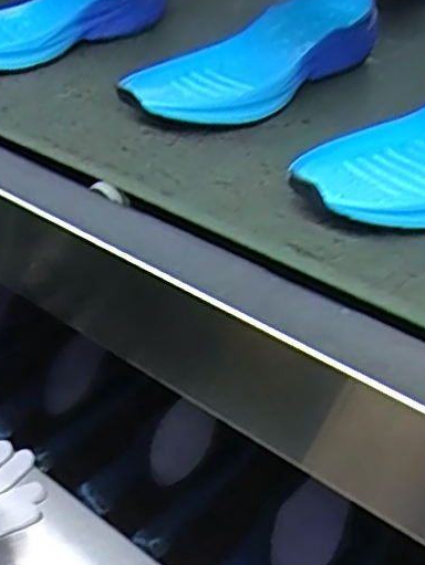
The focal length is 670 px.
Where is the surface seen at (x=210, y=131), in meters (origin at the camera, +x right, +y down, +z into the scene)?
(-0.002, -0.115, 0.533)

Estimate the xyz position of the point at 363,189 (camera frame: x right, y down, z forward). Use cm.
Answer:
(9.2, -5.6, 43.1)

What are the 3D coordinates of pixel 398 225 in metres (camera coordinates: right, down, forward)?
(0.112, -0.033, 0.422)

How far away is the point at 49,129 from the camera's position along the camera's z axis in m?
0.534

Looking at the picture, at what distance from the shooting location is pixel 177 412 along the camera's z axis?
0.851 m

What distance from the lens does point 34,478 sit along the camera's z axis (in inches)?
29.61

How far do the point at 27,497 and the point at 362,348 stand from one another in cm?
53.5

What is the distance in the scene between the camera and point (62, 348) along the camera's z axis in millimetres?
968

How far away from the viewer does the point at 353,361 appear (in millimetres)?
330

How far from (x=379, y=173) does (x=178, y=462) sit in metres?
0.493

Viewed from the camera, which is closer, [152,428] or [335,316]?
[335,316]

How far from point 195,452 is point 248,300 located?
49.5cm

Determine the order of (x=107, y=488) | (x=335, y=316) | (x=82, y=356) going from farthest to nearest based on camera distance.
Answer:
(x=82, y=356) > (x=107, y=488) > (x=335, y=316)

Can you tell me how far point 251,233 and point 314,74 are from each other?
215 mm

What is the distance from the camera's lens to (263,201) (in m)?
0.458

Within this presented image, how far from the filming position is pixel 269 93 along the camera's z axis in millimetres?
545

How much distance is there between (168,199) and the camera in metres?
0.459

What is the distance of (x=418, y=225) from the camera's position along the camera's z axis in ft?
1.392

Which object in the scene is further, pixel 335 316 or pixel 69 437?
pixel 69 437

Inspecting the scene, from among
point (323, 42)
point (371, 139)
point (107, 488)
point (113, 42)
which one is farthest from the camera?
point (107, 488)

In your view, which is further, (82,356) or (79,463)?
(82,356)

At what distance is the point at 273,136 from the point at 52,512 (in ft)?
1.578

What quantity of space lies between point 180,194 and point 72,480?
50.8 centimetres
